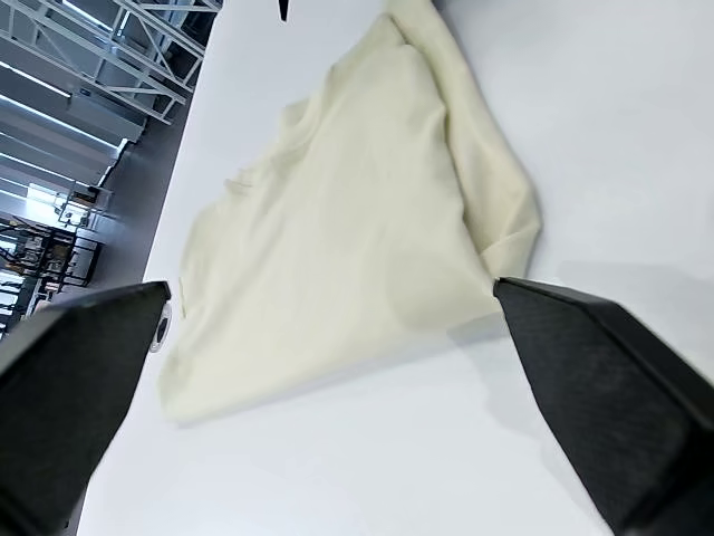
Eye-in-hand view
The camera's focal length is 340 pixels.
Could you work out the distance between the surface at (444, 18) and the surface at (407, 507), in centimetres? about 27.6cm
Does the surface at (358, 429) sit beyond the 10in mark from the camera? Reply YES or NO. NO
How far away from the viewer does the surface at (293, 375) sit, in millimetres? about 224mm
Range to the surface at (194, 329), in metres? about 0.375m
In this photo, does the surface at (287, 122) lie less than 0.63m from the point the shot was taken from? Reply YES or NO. YES
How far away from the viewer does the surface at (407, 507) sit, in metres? about 0.144m
